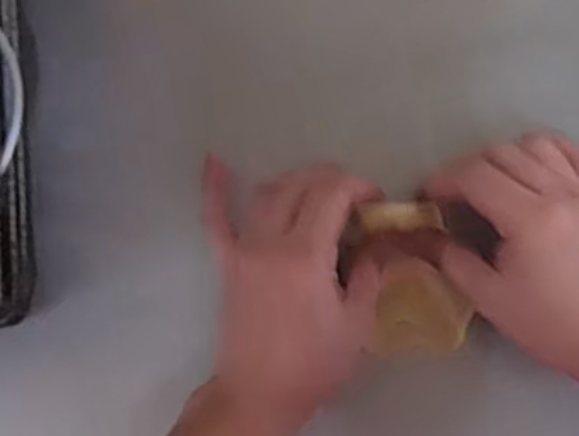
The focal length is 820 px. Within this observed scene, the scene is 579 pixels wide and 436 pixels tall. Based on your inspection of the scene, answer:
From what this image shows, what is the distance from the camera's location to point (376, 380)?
0.50 m

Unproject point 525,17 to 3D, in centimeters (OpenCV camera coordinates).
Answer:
(15.4, -13.1, 53.6)

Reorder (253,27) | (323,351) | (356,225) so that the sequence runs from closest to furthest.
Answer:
(323,351) < (356,225) < (253,27)

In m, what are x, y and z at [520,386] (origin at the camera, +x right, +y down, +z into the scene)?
(0.140, 0.102, 0.495)

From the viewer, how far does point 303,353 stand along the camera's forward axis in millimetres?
418

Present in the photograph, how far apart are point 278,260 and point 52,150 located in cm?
18.2

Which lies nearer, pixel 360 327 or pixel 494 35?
pixel 360 327

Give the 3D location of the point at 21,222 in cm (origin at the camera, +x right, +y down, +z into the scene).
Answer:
(-15.8, 0.3, 48.4)

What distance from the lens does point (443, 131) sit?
0.53 m

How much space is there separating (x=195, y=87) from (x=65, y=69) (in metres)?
0.08

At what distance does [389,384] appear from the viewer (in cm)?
50.0

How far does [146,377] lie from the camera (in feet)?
1.63

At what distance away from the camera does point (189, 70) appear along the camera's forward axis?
532 mm

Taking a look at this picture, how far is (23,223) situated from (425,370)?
0.848ft

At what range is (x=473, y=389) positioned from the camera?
49.9 centimetres

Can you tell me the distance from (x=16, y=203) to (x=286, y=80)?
188mm

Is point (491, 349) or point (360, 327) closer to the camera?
point (360, 327)

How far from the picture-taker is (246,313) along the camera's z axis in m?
0.43

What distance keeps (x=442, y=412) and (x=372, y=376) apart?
0.157ft

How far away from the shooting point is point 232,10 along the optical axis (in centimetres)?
54.0

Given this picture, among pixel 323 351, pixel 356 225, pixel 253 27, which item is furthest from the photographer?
pixel 253 27

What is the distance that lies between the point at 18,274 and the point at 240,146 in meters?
0.16
